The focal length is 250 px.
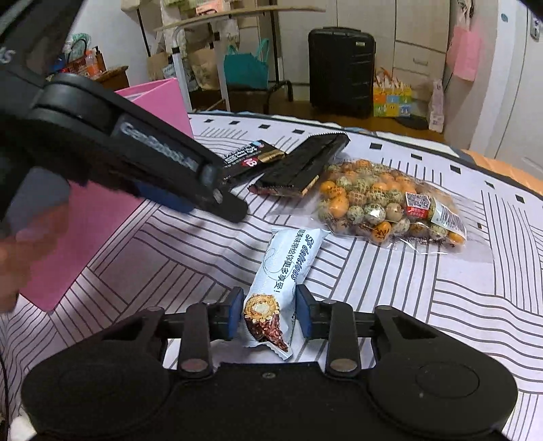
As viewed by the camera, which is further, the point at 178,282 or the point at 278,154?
the point at 278,154

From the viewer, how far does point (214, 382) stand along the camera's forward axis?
0.05 meters

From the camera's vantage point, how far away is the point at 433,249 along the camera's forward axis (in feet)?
0.59

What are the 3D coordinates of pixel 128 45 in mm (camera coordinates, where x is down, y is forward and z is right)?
(-1324, 1179, -976)

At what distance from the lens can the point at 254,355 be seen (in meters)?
0.14

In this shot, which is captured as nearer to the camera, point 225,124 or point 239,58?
point 225,124

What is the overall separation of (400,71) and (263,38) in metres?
0.90

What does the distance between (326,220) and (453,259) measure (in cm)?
11.7

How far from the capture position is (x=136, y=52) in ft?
4.15

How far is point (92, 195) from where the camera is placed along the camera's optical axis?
0.20 meters

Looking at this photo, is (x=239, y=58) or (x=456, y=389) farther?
(x=239, y=58)

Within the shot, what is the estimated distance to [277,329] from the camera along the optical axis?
121 millimetres

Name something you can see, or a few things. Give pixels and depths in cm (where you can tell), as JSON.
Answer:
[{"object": "pale blue roll-cake wrapper", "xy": [288, 267], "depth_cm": 14.0}, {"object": "black suitcase", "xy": [341, 71], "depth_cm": 111.4}, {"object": "rolling side table", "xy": [217, 20]}]

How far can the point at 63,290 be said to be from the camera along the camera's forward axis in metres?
0.19

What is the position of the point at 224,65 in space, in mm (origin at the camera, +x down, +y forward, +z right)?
(-914, 1130, -237)

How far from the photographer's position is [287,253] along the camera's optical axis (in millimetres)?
145

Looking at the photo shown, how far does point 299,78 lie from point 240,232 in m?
1.56

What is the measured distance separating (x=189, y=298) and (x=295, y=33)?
1601 mm
